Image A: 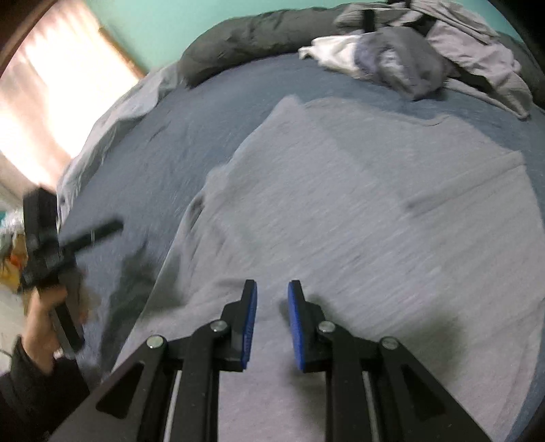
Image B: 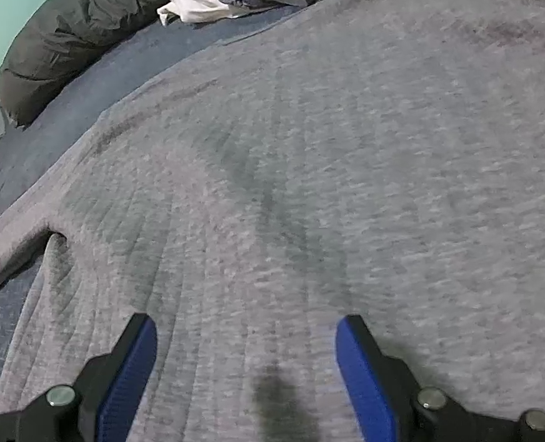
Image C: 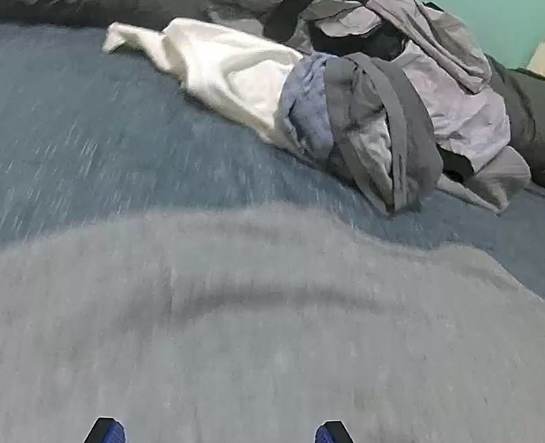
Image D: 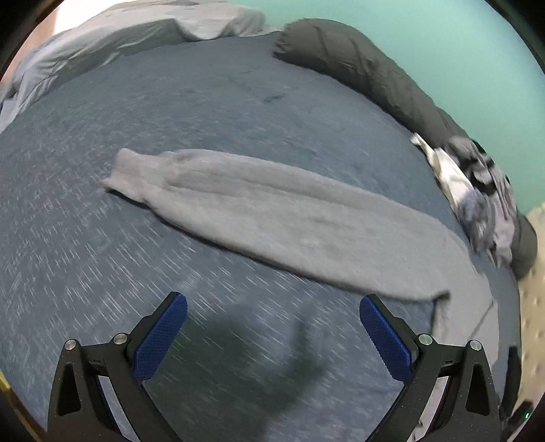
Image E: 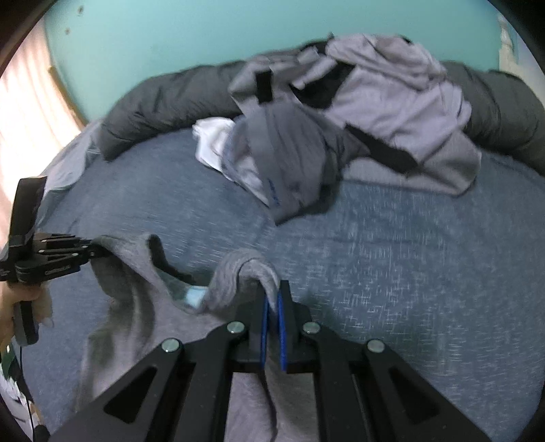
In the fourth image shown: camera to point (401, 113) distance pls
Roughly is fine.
0.57 meters
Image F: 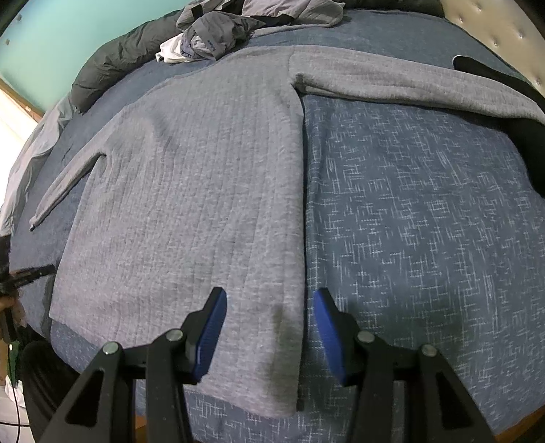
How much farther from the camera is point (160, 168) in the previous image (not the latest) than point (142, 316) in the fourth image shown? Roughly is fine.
0.36 meters
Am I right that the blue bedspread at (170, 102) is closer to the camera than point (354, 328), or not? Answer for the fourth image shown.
No
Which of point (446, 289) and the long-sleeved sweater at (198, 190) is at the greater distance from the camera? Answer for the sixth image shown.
The long-sleeved sweater at (198, 190)
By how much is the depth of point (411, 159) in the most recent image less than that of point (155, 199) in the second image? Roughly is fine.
0.07 meters
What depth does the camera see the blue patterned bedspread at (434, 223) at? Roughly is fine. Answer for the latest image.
0.16 meters
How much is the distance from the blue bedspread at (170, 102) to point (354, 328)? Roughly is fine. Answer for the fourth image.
0.40 meters
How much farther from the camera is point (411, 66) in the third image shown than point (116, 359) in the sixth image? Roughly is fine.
0.58 meters
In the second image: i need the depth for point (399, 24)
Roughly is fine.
0.27 meters
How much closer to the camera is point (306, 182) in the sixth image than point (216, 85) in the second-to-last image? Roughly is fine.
0.27 meters
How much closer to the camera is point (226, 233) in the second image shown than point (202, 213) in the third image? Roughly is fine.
0.06 meters
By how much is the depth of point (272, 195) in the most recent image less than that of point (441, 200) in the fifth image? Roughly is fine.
0.05 meters
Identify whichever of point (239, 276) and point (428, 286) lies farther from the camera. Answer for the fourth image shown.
Point (428, 286)
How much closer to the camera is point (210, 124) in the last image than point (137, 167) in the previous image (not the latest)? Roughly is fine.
0.24 meters
